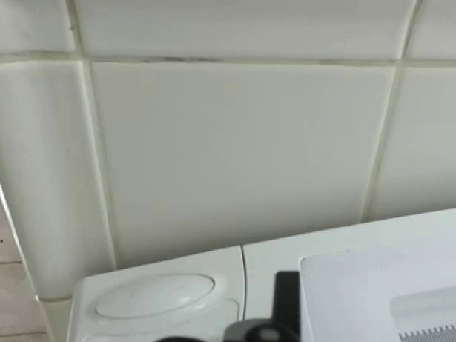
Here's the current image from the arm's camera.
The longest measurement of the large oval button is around 6.5 centimetres.
